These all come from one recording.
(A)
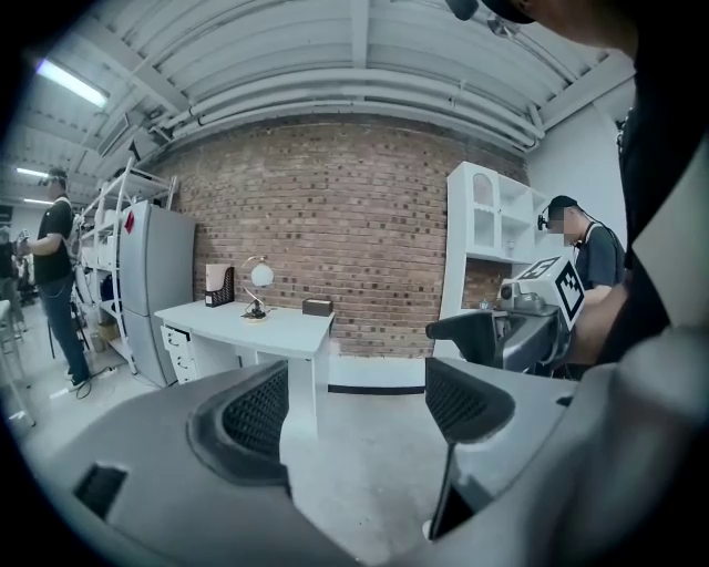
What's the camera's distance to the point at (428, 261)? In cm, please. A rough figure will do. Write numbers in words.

one hundred twenty-six centimetres

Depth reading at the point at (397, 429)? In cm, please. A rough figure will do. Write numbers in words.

ninety-seven centimetres

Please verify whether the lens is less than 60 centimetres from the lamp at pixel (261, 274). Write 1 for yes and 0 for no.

0

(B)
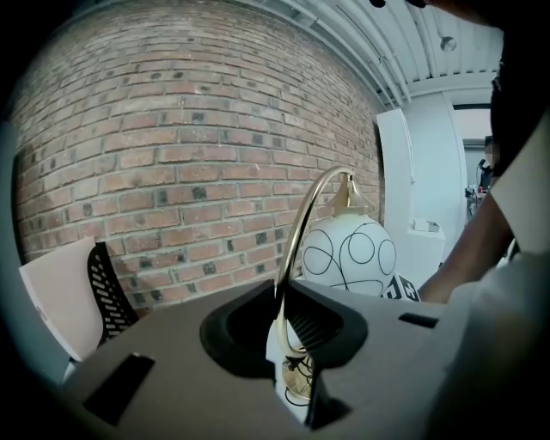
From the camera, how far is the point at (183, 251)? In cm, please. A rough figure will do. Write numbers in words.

thirty-three centimetres

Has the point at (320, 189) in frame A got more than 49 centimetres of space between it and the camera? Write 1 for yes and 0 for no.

1

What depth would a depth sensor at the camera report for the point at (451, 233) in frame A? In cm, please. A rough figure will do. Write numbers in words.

one hundred twelve centimetres

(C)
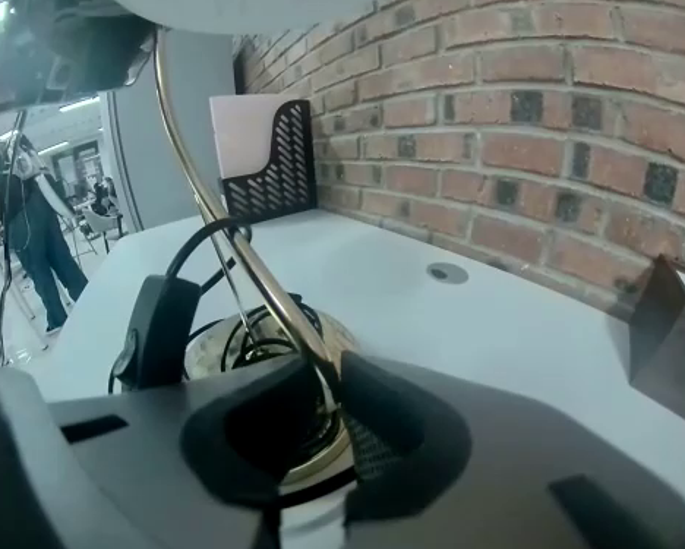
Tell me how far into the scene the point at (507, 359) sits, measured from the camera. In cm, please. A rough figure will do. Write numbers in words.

seventeen centimetres

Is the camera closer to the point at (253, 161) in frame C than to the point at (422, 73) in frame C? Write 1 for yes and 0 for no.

0

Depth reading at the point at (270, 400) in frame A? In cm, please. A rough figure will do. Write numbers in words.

six centimetres

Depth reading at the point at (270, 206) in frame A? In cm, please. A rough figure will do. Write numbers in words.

one hundred twenty-two centimetres

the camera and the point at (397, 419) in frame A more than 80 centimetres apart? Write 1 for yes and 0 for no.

1

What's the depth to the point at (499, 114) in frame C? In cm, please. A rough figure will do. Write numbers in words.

twenty-one centimetres

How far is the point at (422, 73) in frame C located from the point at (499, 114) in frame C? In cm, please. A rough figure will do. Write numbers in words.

fourteen centimetres

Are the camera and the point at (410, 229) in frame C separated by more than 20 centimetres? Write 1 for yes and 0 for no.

1

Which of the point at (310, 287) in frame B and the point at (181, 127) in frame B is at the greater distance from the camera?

the point at (181, 127) in frame B

